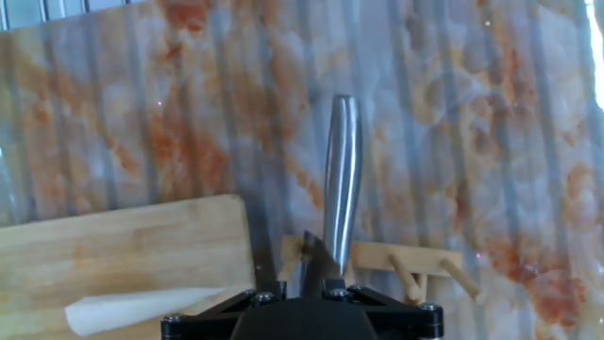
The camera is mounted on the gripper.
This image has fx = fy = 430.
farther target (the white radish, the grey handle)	The white radish.
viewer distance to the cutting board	15.0 in.
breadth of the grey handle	0.9 in.
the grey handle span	4.6 in.
